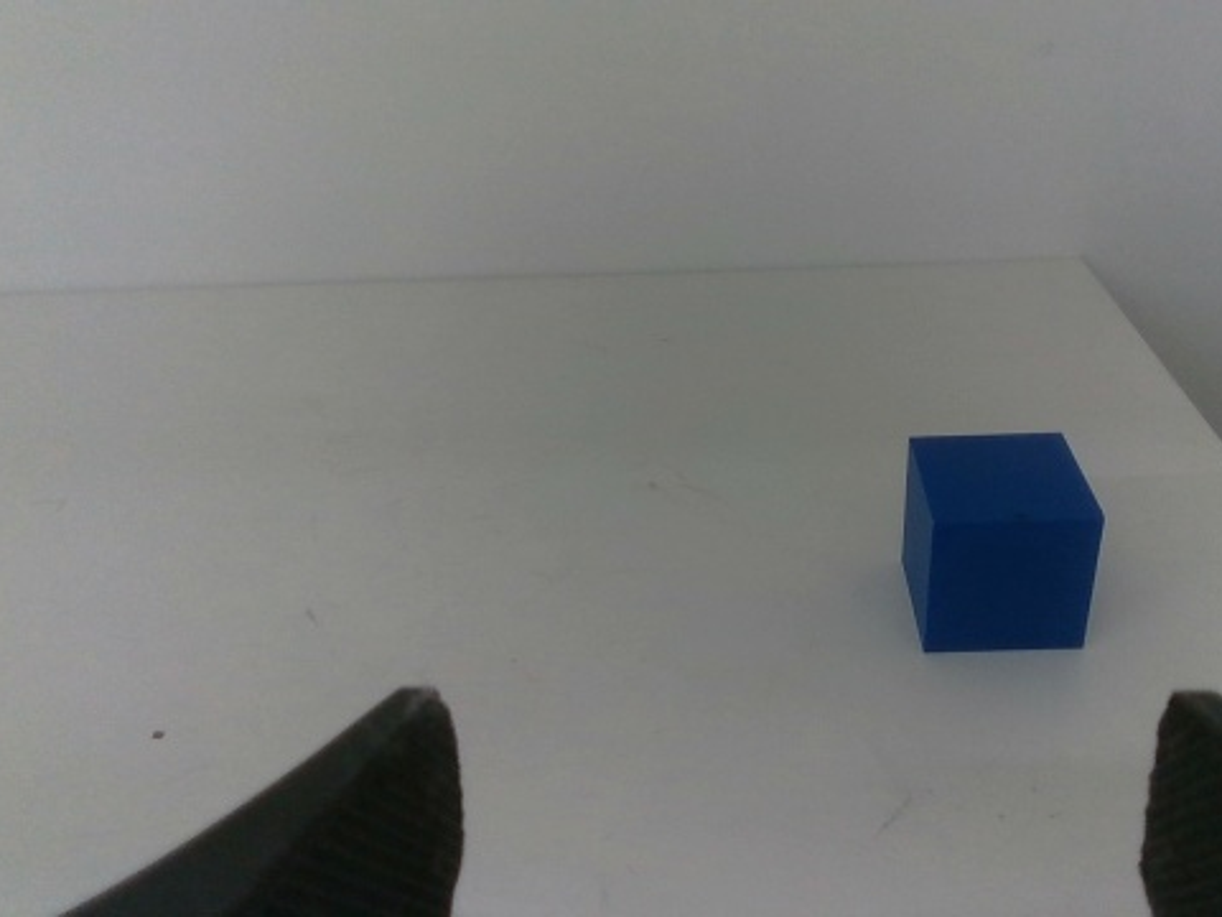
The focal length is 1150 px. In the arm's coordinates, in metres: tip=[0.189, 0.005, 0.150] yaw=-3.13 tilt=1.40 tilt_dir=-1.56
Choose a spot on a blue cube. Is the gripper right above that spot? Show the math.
Blue cube: pixel (1006, 520)
Going straight down, the gripper lands: below the picture
Gap right in the picture ≈ 0.068 m
Gap up in the picture ≈ 0.198 m
Picture right, in the arm's axes = (cos(yaw), sin(yaw)) = (cos(-3.13), sin(-3.13)) = (-1.000, -0.012)
Picture up, in the arm's axes = (-sin(yaw), cos(yaw)) = (0.012, -1.000)
Move = gap right × picture right + gap up × picture up = 0.068 × (-1.000, -0.012) + 0.198 × (0.012, -1.000) = (-0.066, -0.199) m
New position = tip + move = (0.189, 0.005) + (-0.066, -0.199) = (0.123, -0.194) m
Length of the move = √((-0.066)² + (-0.199)²) = 0.210 m
Lined up (within 0.02 m)? 0.210 ≥ 0.02, so no
